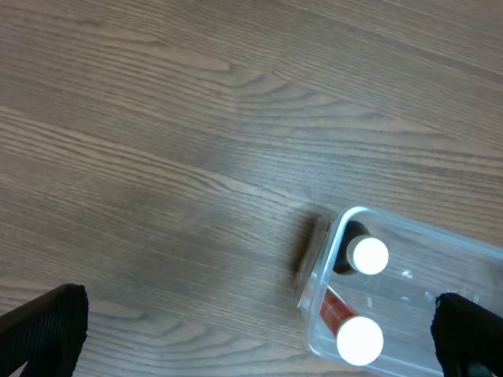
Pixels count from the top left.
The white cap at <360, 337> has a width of 3.4 centimetres.
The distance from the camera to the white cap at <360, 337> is 26.3 centimetres.
